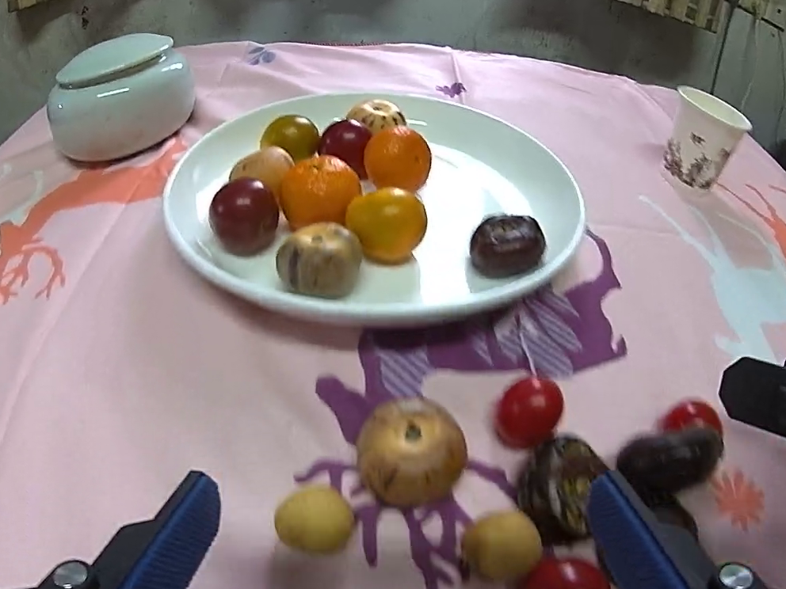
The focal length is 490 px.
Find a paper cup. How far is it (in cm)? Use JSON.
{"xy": [711, 127], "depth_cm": 31.2}
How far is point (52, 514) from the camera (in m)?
0.16
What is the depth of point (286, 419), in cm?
20.1
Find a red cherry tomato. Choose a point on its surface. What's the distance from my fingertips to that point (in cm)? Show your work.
Where the fingertips would meet: pixel (400, 465), depth ≈ 13.1 cm
Red cherry tomato: pixel (531, 406), depth ≈ 18.7 cm
Ahead = object depth - fingertip depth = 18.7 - 13.1 = 5.6 cm
Right of the fingertips ≈ 5.2 cm
Down from the fingertips ≈ -0.8 cm
Straight-line distance = sqrt(ahead^2 + right^2 + down^2) = sqrt(5.6^2 + 5.2^2 + (-0.8)^2) = 7.7 cm
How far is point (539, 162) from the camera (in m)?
0.32
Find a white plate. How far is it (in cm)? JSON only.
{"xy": [487, 167], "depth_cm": 33.8}
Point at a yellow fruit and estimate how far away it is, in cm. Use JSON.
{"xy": [315, 517], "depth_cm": 15.7}
